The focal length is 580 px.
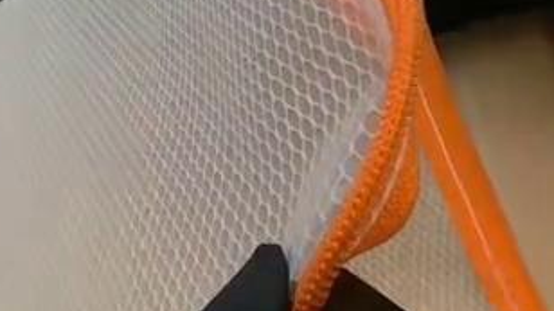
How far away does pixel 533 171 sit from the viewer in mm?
256

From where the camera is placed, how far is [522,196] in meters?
0.250

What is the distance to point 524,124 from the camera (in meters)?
0.269

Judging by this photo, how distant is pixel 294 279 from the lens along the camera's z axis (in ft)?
0.290

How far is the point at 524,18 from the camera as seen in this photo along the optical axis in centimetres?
30.5

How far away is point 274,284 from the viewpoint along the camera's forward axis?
85mm

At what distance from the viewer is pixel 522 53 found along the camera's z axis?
292mm

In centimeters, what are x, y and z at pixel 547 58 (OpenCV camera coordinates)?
(12.9, -4.6, 28.9)

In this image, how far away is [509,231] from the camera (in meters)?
0.239

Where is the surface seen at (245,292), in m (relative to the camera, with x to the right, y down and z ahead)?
(-0.005, 0.019, 0.081)

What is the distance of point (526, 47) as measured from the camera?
0.964ft

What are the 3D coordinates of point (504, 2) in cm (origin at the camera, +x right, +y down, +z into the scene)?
(10.6, -7.1, 28.2)
